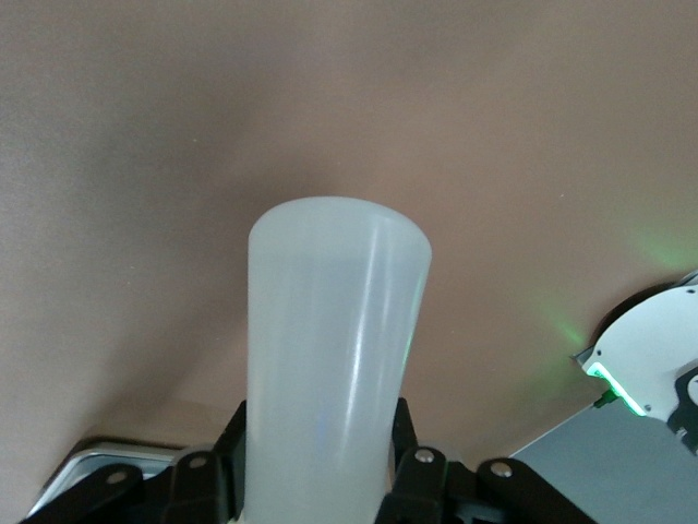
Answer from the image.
Depth estimate for pixel x=208, y=188, please. (Unit: inches)
10in
At what distance from the camera does pixel x=315, y=435 appear (inches)?
5in
From this vantage point, how far off is pixel x=280, y=190 (inches)?
11in
Does pixel x=289, y=176 lie farther from the camera than pixel x=295, y=71?
Yep
Which of pixel x=388, y=36 and pixel x=478, y=144 is the camera farther from?
Pixel x=478, y=144
What distance separates pixel x=289, y=176 from pixel x=315, y=435 (inches)?
7in
I'm wondering how far pixel x=280, y=190 is from pixel x=208, y=188. (Unit: inches)
2in
